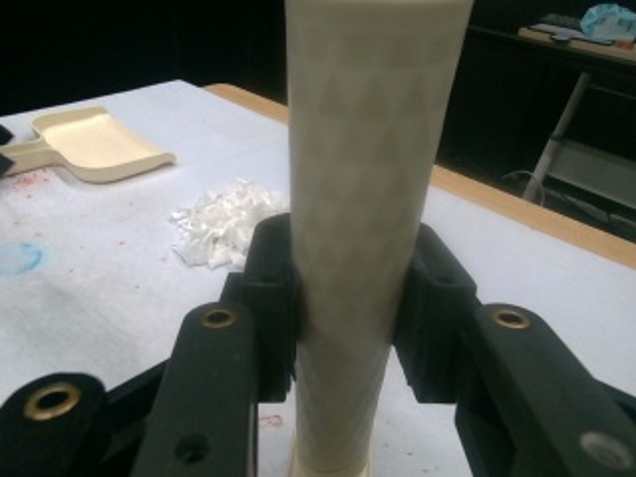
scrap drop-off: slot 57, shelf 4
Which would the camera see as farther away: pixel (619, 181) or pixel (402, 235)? Pixel (619, 181).
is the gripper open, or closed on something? closed on something
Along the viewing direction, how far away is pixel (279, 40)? Roughly 60.1 inches.
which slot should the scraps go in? slot 57
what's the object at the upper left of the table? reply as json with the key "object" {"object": "dustpan"}
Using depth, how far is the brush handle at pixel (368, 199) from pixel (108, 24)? Roughly 56.7 inches.
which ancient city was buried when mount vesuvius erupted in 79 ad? pompeii was buried by the eruption, along with nearby towns like herculaneum.
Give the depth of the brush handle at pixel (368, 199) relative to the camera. Roughly 2.8 inches.
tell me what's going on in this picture a black gripper is holding a cream, textured handle upright over a white table with a pile of white scraps and a cream dustpan on it.
